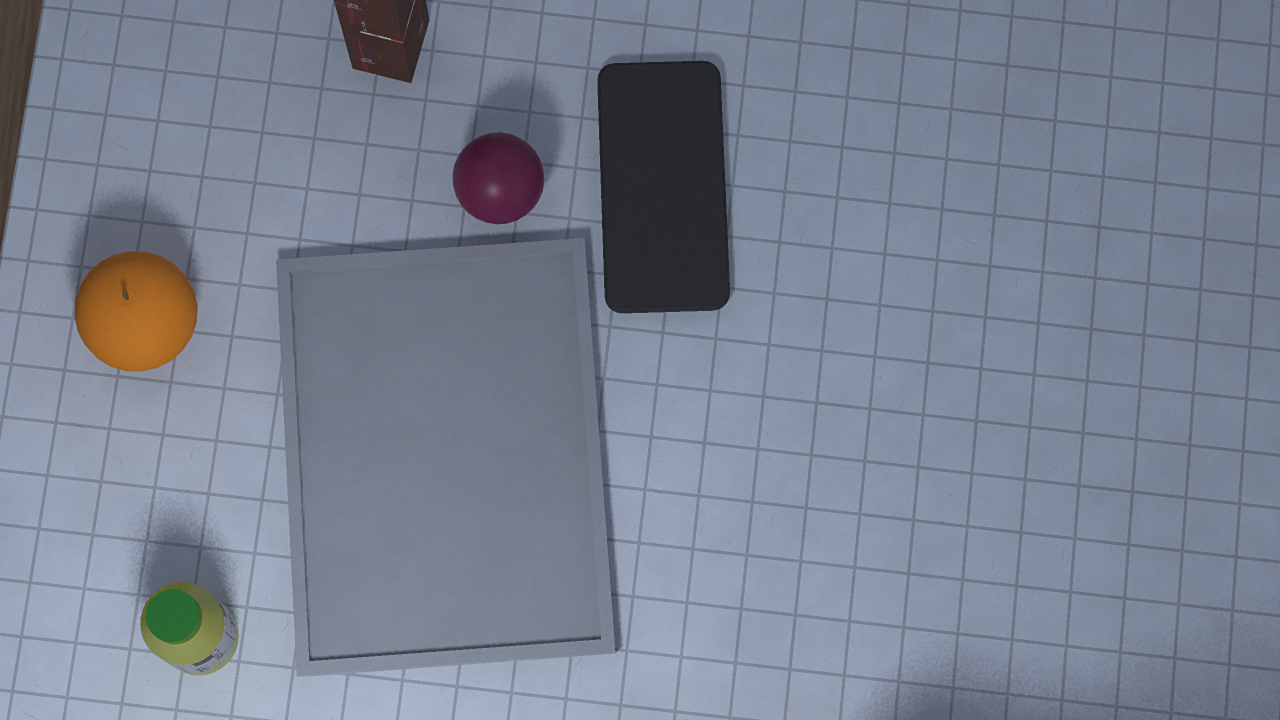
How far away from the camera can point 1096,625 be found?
5.358 ft

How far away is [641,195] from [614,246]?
0.04 metres

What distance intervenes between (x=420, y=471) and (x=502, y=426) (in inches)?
2.25

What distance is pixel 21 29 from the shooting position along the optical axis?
2.67m

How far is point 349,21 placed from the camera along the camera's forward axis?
5.272 feet

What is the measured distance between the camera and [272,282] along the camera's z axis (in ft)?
5.48

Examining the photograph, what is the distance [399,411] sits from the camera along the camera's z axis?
1651 millimetres

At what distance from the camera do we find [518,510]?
5.377 ft

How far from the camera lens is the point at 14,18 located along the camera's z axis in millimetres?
2672

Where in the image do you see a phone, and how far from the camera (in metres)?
(663, 187), 1.678 metres

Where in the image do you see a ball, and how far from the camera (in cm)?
(498, 178), 162.8 cm

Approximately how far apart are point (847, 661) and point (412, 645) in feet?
0.86

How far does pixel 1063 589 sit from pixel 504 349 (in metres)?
0.37

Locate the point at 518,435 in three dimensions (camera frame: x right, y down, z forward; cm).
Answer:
(-7.5, 4.6, 164.9)

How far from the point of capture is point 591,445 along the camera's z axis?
5.381ft

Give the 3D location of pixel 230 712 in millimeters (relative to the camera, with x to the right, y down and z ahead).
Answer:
(-246, 212, 1613)
